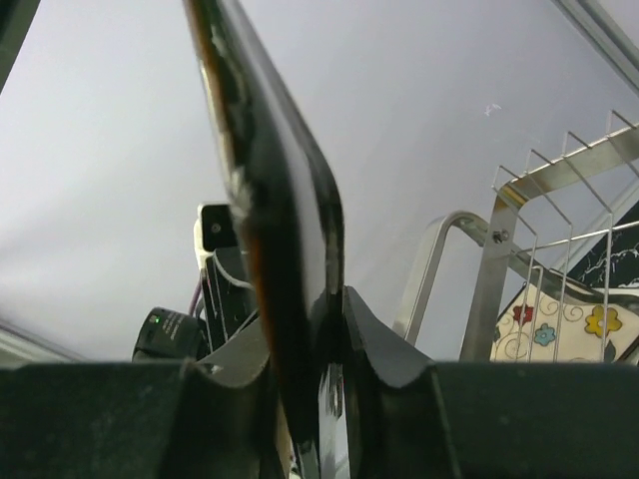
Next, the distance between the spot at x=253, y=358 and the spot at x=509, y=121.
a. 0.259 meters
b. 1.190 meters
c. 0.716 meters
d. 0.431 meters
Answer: c
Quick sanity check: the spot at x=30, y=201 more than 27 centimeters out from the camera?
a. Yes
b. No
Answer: a
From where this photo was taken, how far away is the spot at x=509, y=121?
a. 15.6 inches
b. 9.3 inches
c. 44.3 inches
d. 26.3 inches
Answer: d
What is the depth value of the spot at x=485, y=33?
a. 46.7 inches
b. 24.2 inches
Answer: b
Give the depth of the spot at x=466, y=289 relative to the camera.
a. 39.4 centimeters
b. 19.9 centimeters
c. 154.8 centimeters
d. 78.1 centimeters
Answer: d
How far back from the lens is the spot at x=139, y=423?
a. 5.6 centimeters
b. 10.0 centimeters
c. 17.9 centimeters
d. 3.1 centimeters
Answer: d
